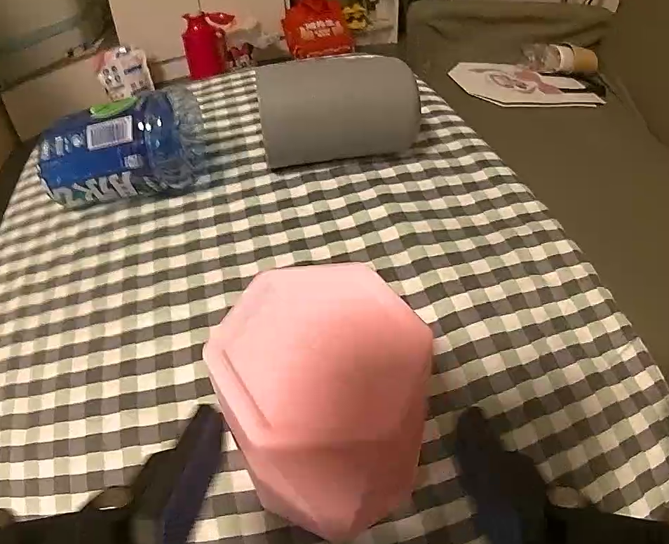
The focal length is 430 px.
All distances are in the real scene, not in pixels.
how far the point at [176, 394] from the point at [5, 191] 1580 millimeters.
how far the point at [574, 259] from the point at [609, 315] 42 millimeters.
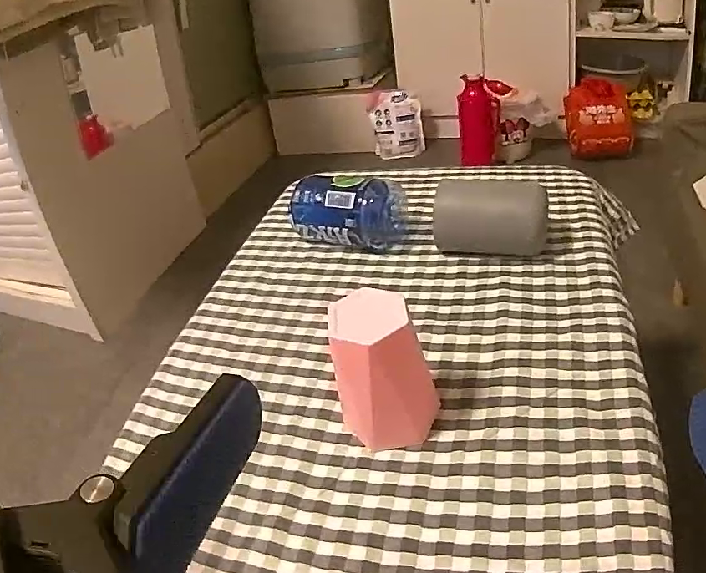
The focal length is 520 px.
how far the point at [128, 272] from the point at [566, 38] 1701 millimeters.
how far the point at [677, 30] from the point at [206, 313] 1976 millimeters.
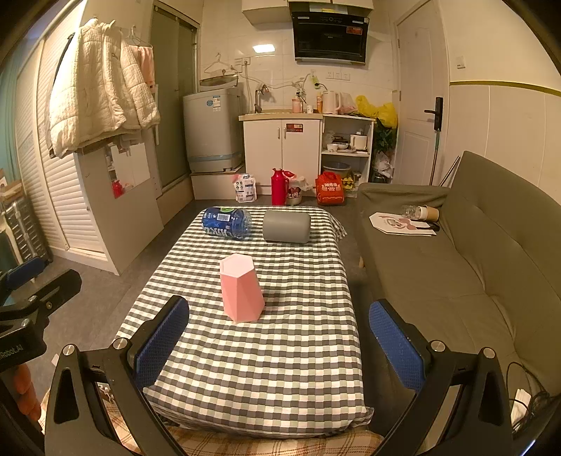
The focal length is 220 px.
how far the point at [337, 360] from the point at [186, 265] 355 millimeters.
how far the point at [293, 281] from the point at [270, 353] 152 millimeters.
